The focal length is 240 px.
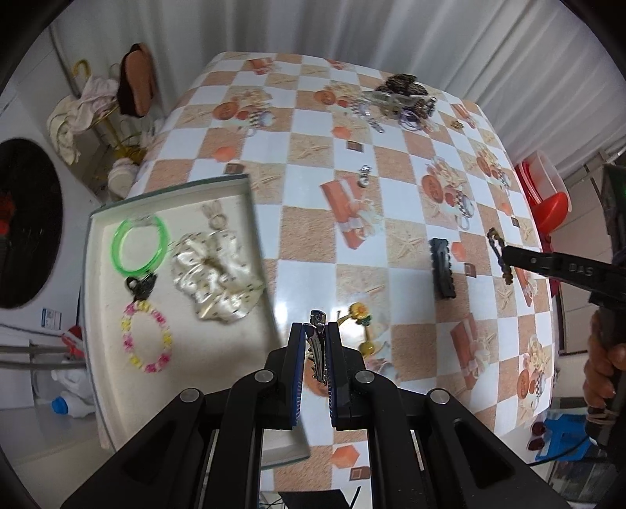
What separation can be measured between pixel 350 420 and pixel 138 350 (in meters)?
0.24

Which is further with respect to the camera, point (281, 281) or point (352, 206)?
point (352, 206)

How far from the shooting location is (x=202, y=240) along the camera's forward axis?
0.700 ft

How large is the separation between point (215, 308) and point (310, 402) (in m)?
0.13

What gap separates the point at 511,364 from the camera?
266 mm

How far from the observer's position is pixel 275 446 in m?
0.19

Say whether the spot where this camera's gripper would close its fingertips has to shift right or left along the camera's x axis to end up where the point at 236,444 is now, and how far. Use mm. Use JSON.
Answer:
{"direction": "left", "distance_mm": 20}

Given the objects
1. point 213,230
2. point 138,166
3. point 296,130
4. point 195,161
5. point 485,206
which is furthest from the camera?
point 138,166

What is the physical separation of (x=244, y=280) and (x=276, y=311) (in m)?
0.06

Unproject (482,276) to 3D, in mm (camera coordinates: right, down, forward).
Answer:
(251, 13, 300)

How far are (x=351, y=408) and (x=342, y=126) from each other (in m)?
0.39

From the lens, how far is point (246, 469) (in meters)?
0.04

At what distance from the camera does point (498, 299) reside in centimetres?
29.4

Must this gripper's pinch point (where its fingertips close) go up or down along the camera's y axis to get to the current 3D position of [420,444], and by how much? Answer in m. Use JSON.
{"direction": "down", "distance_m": 0.024}

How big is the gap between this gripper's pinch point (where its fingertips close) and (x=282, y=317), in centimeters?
11.5

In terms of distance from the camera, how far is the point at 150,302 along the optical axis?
209 millimetres

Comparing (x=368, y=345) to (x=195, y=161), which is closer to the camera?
(x=368, y=345)

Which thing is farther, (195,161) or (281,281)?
(195,161)

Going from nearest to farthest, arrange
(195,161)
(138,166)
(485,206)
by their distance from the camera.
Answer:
(195,161) → (485,206) → (138,166)

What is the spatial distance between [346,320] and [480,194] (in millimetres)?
348

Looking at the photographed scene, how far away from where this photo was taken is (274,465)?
0.16 m

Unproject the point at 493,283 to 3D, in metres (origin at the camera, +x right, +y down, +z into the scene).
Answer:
(0.276, 0.025, 0.301)

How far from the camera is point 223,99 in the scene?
0.32 meters

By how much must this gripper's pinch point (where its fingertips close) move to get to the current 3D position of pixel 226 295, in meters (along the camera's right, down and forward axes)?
(-0.076, -0.011, 0.066)

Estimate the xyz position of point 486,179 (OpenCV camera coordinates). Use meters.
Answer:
(0.344, -0.177, 0.375)

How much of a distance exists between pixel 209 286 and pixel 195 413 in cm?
15.3

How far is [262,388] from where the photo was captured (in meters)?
0.07
